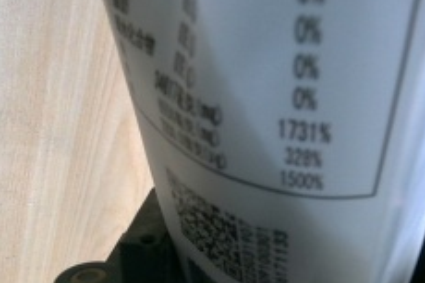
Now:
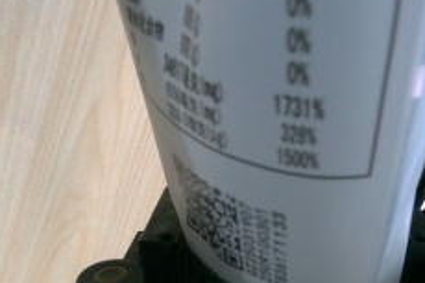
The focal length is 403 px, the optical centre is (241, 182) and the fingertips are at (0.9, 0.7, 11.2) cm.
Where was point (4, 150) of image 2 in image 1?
[40, 169]
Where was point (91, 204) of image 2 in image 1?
[127, 217]
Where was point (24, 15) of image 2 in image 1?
[52, 34]
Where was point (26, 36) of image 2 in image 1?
[55, 54]
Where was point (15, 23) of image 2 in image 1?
[43, 42]
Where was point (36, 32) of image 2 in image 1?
[63, 50]
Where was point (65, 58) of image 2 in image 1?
[93, 73]
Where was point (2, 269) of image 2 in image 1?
out of view
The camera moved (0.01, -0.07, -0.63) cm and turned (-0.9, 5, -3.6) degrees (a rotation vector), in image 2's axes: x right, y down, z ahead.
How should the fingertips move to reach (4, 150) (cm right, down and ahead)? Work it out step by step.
Match in image 1: (40, 169)
Lens distortion: small
With the camera's turn undone = (40, 169) rotated by (0.9, -5, 3.6) degrees = (-5, 147)
Parallax in x = -5 - 4 = -9 px, too small to triangulate
Estimated depth: about 19.7 cm
Right of the camera = (x - centre x) * depth / focal length = (4 - 241) * 19.7 / 403 = -11.6 cm
Down from the camera = (y - centre y) * depth / focal length = (150 - 182) * 19.7 / 403 = -1.6 cm
From the fingertips = (right, down, depth) - fingertips = (-11.6, -1.6, 19.7) - (0.9, 0.7, 11.2) = (-12.5, -2.3, 8.5) cm
Between the fingers? no
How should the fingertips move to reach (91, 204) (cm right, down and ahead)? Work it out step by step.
Match in image 1: (127, 217)
Lens distortion: small
With the camera's turn undone = (127, 217) rotated by (0.9, -5, 3.6) degrees = (86, 203)
Parallax in x = 86 - 91 = -5 px, too small to triangulate
Estimated depth: about 27.2 cm
Right of the camera = (x - centre x) * depth / focal length = (91 - 241) * 27.2 / 403 = -10.1 cm
Down from the camera = (y - centre y) * depth / focal length = (204 - 182) * 27.2 / 403 = 1.5 cm
From the fingertips = (right, down, depth) - fingertips = (-10.1, 1.5, 27.2) - (0.9, 0.7, 11.2) = (-11.0, 0.8, 16.0) cm
Between the fingers? no
